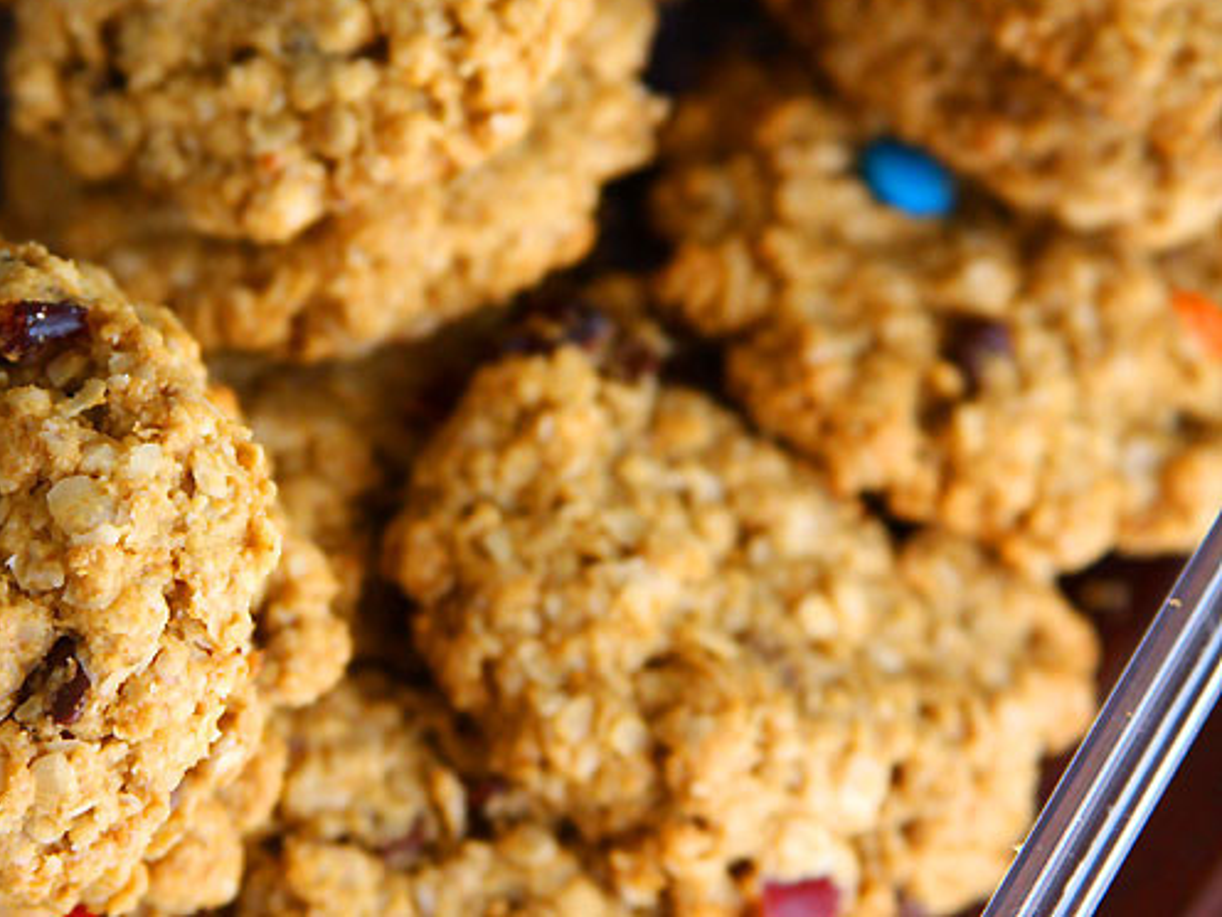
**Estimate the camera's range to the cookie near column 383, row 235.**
26.3 centimetres

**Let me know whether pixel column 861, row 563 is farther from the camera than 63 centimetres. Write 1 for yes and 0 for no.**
0

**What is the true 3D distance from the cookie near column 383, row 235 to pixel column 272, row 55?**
2.3 centimetres

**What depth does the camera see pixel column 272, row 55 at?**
25.3 centimetres

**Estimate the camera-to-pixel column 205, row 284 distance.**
26.6 centimetres

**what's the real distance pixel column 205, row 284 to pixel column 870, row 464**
7.2 centimetres

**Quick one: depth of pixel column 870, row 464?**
27.2 centimetres

